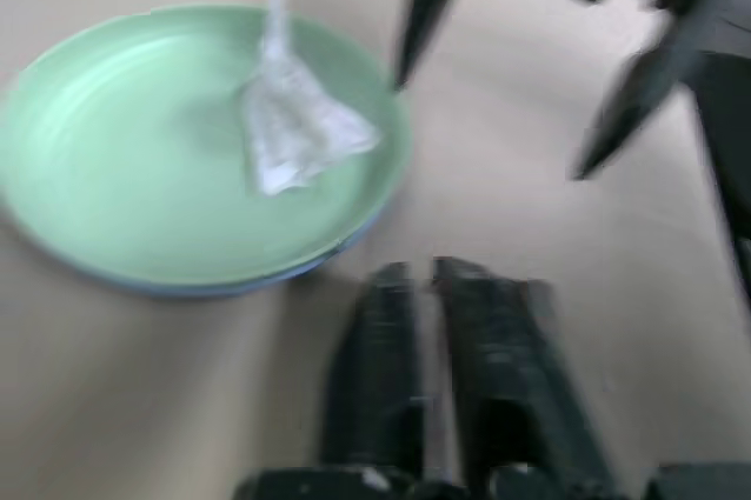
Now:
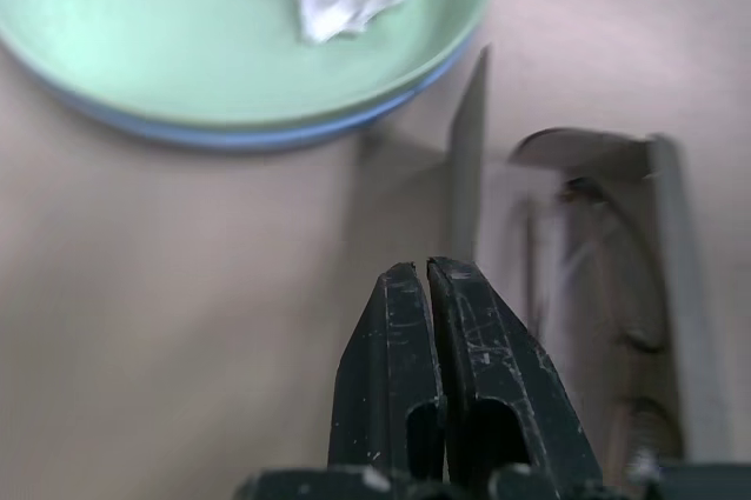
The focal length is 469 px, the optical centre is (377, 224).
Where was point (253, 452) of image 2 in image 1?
out of view
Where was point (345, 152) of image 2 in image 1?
[293, 288]
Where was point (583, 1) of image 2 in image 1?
[487, 148]
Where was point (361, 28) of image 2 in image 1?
[307, 184]
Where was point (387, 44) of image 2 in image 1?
[328, 195]
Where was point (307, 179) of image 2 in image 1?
[261, 314]
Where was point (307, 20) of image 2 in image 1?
[262, 177]
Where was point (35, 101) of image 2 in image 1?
[26, 250]
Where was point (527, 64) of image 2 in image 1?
[442, 204]
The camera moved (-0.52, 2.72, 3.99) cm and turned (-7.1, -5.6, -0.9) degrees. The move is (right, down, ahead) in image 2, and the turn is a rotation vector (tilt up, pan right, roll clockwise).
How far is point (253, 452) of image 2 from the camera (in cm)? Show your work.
In image 1: out of view, so can't triangulate
Estimated depth ≈ 12.2 cm
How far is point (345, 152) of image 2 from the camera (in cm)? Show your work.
In image 1: (293, 288)
Lens distortion: small
Corrected for the turn = (293, 288) rotated by (7.1, 5.6, 0.9) degrees = (340, 228)
Parallax in y = 228 − 152 = 76 px
Pixels from centre = 228 − 224 = 4 px
Depth = (focal length × move down − pixels from centre × move ahead) ÷ parallax = (469 × 2.72 − 4 × 3.99) ÷ 76 = (1275.68 − 15.96) ÷ 76 = 1259.72 ÷ 76 = 16.6 cm
